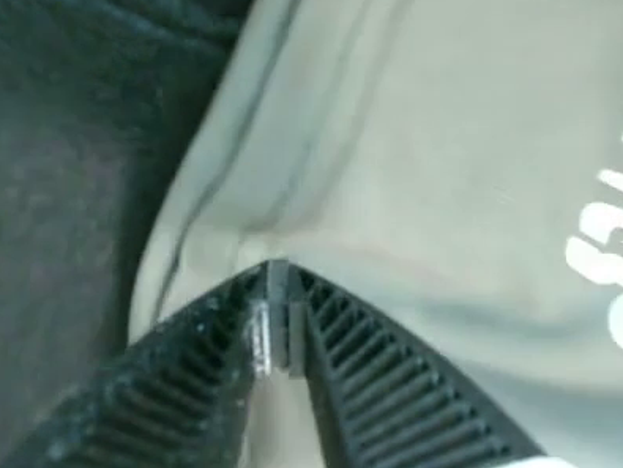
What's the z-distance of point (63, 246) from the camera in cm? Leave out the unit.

18.8

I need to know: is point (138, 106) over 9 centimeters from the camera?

Yes

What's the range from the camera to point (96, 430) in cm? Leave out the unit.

8.8

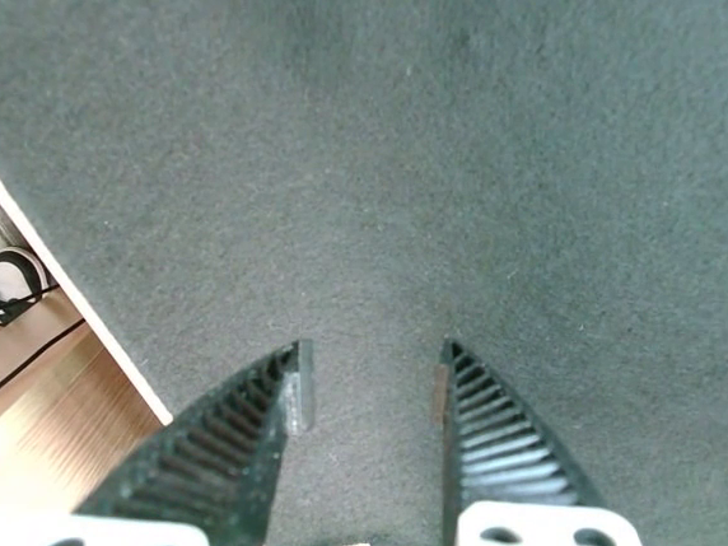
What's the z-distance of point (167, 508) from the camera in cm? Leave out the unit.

8.3

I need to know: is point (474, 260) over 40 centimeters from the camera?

No

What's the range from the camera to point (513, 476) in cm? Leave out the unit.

8.9

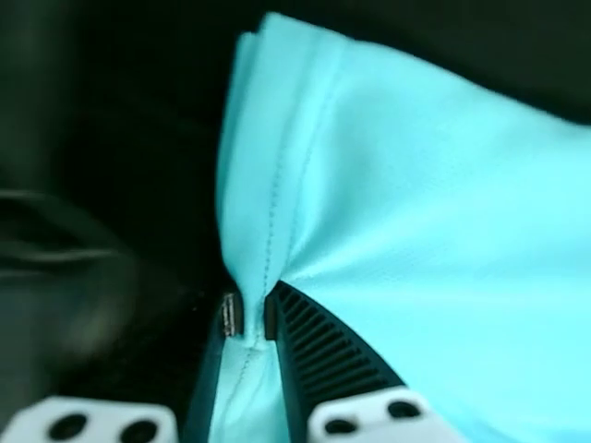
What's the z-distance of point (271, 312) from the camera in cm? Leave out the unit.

12.1

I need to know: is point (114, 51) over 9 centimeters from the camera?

Yes

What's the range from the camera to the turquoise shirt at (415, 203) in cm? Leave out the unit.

13.3

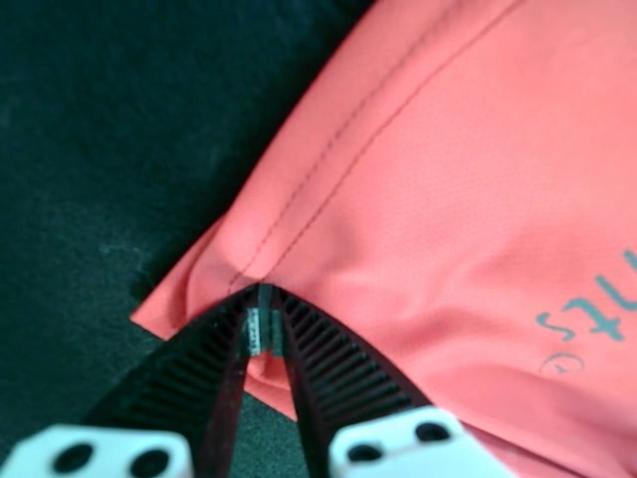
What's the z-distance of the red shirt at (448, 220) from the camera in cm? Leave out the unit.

12.6

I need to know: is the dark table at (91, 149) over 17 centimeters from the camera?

No

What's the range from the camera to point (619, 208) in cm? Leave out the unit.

12.5

